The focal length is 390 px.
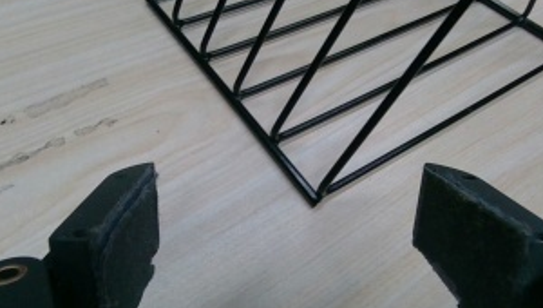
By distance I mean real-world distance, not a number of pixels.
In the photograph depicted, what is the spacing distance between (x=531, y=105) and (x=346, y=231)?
0.425 feet

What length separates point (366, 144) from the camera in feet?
0.603

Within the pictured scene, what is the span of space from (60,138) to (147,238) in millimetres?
105

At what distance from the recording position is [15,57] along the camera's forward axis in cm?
19.7

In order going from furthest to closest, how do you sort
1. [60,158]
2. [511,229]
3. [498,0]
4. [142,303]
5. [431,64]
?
[498,0], [431,64], [60,158], [142,303], [511,229]

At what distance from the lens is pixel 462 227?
0.085 meters

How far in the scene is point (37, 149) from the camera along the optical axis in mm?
165

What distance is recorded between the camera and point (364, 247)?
0.500 feet

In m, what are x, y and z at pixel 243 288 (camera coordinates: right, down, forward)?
(-0.010, 0.048, 0.139)

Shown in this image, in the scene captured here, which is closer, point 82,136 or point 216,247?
point 216,247

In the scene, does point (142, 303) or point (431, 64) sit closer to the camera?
point (142, 303)

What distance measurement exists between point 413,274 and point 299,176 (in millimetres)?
57

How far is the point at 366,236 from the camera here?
15.5 centimetres

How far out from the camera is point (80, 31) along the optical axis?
0.213m

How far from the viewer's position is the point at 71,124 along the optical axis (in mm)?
174

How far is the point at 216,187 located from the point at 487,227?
10.6 cm

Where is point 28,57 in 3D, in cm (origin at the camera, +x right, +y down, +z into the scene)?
(-12.6, -5.0, 19.8)
